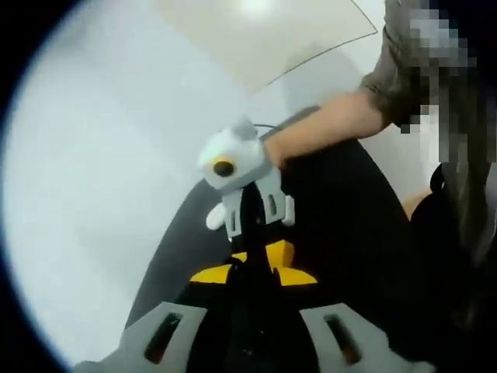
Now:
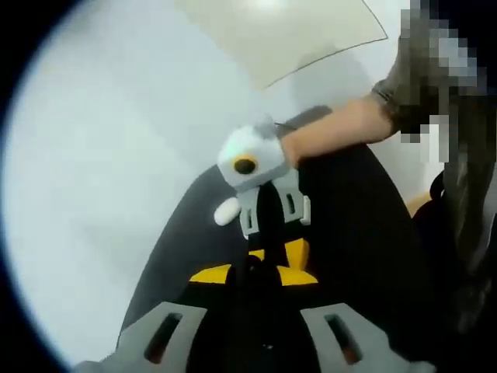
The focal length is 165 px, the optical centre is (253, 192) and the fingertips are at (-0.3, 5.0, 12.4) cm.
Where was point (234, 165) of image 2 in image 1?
[214, 168]
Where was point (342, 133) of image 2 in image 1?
[329, 129]
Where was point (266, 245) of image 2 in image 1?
[248, 247]
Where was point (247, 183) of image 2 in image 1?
[229, 186]
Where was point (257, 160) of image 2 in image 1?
[235, 162]
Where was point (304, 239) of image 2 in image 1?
[285, 241]
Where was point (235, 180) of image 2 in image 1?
[217, 183]
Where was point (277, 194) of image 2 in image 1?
[260, 195]
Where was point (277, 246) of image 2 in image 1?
[259, 248]
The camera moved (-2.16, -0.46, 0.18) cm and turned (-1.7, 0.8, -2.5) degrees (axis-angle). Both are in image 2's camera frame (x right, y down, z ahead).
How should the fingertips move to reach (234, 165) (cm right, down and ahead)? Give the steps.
Match in image 1: (214, 168)
Lens distortion: too large to triangulate
Depth by eye: about 17.8 cm
Right of the camera = (x - centre x) * depth / focal length = (234 - 253) * 17.8 / 165 = -2.0 cm
Down from the camera = (y - centre y) * depth / focal length = (165 - 192) * 17.8 / 165 = -2.9 cm
From the fingertips = (right, down, depth) - fingertips = (-2.0, -2.9, 17.8) - (-0.3, 5.0, 12.4) = (-1.7, -7.9, 5.4) cm
If I closed now, would that point be between the fingertips? no
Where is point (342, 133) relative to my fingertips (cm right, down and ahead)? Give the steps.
Match in image 1: (329, 129)
Lens distortion: too large to triangulate
Depth by eye: about 22.6 cm
Right of the camera: about 14.4 cm
Down from the camera: about -9.5 cm
From the fingertips = (right, down, depth) - fingertips = (14.4, -9.5, 22.6) - (-0.3, 5.0, 12.4) = (14.7, -14.5, 10.2) cm
If I closed now, would that point be between the fingertips? no
